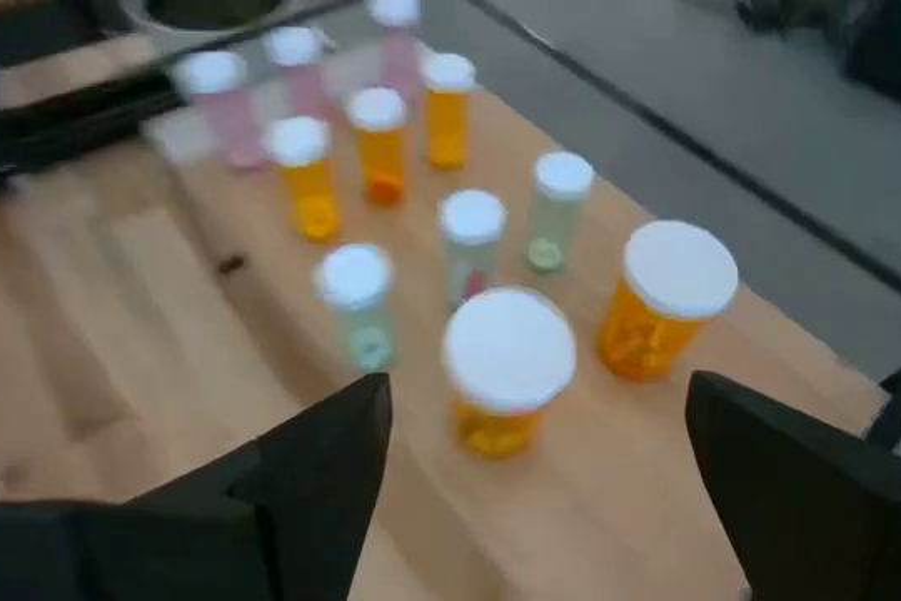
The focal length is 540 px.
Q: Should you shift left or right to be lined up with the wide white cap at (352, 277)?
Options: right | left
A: left
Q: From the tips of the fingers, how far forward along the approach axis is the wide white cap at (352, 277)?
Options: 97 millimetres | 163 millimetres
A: 97 millimetres
